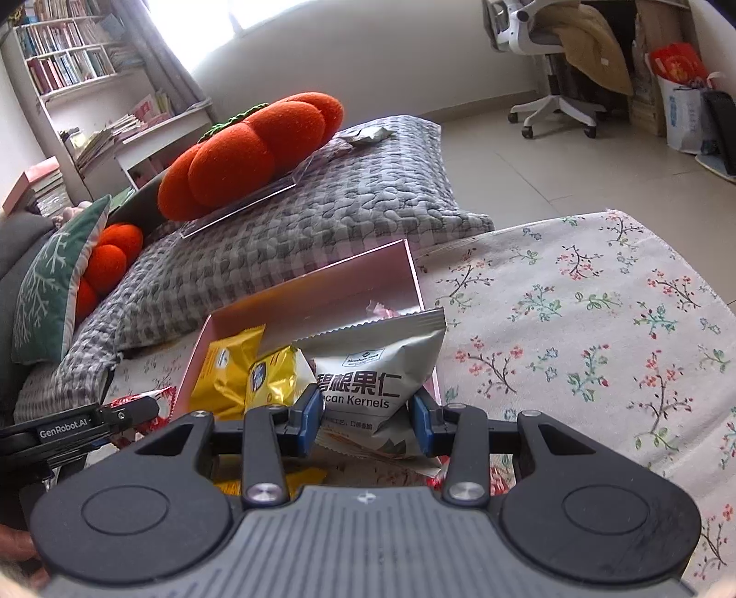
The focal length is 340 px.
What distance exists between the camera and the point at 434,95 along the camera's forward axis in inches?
69.30

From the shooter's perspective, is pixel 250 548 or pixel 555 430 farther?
pixel 555 430

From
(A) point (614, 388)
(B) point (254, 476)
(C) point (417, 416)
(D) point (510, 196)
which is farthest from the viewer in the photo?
(D) point (510, 196)

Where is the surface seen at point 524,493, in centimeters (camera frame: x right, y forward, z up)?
(3.0, 5.3, -3.4)

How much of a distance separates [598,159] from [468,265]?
1178 millimetres

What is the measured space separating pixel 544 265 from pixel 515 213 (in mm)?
759

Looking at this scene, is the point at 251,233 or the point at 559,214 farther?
the point at 559,214

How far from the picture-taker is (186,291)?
0.442 m

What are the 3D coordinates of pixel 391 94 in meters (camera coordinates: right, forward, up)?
(0.160, 1.757, 1.319)

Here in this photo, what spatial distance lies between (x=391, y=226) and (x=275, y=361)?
0.621 feet

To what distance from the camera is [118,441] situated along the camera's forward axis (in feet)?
0.501

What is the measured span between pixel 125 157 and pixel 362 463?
147.1cm

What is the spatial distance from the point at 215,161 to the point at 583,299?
488mm

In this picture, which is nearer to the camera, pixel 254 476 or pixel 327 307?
pixel 254 476

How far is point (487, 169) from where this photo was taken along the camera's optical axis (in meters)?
1.224

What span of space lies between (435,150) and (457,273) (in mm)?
406

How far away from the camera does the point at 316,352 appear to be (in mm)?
142

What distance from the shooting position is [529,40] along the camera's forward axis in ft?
3.059

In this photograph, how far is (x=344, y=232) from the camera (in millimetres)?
377

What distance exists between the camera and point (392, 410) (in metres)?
0.121

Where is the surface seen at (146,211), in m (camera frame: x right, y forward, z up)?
(-0.555, 0.717, 0.260)

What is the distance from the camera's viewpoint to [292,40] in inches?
59.21

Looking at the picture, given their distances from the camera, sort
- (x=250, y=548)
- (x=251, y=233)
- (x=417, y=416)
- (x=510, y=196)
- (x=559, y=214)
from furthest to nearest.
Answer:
(x=510, y=196)
(x=559, y=214)
(x=251, y=233)
(x=417, y=416)
(x=250, y=548)
